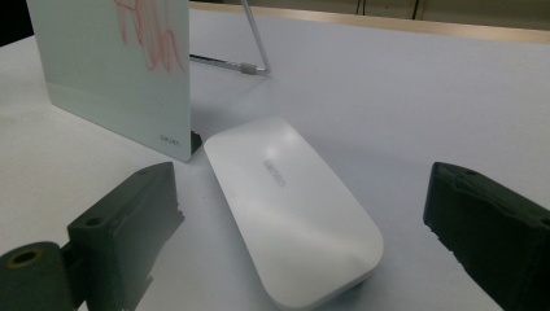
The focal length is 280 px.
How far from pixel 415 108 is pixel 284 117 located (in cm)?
11.3

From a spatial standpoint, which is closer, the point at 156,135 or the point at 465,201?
the point at 465,201

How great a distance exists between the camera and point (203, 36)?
416 millimetres

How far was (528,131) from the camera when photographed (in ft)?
0.68

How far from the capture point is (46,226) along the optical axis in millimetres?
185

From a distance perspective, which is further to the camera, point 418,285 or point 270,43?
point 270,43

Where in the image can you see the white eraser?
(292, 214)

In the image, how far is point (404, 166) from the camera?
0.633 ft

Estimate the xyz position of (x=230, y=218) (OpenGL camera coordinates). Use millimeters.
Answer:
(-27, -39, -176)

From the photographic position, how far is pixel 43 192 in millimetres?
208

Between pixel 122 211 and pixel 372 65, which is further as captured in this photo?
pixel 372 65

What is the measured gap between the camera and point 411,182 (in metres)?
0.18

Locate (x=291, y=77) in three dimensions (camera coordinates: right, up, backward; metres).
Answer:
(0.019, 0.085, -0.300)

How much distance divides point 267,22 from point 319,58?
6.03 inches

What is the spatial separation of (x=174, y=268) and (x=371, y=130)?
17.2 cm

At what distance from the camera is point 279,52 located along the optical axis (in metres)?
0.35

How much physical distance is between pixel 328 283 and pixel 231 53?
31.1cm

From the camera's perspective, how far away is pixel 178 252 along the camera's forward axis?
162mm
